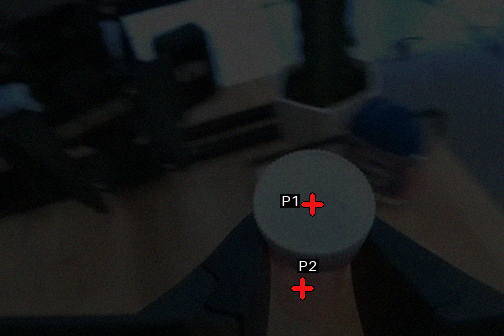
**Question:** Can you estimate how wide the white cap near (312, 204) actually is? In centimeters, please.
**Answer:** 2.6 centimeters

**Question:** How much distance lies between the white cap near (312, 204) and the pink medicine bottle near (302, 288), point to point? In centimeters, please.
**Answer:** 3.2 centimeters

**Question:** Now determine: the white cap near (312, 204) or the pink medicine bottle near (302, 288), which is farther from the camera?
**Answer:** the pink medicine bottle

